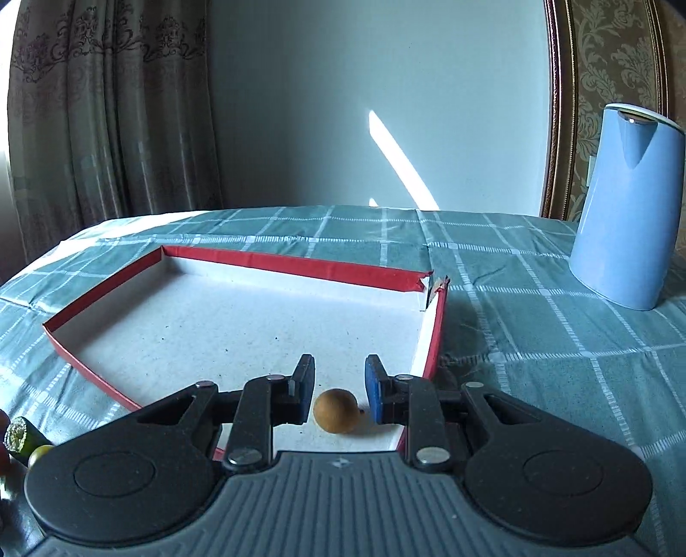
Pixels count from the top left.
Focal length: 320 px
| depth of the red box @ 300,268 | 29.6 centimeters |
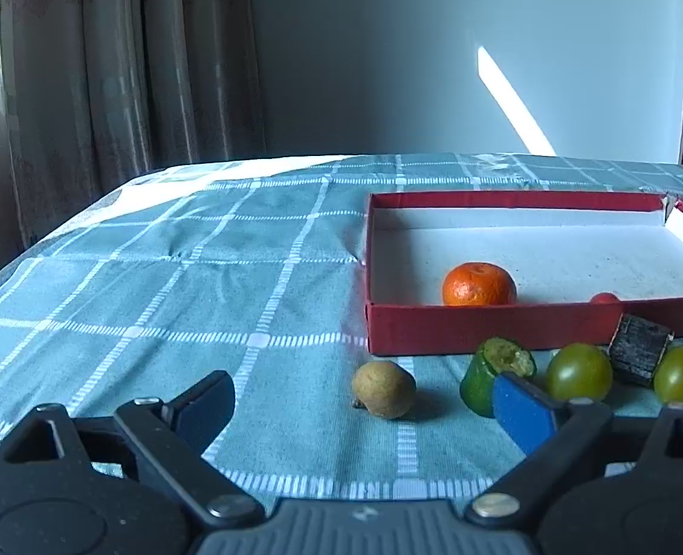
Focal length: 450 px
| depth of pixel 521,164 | 61.5 centimeters |
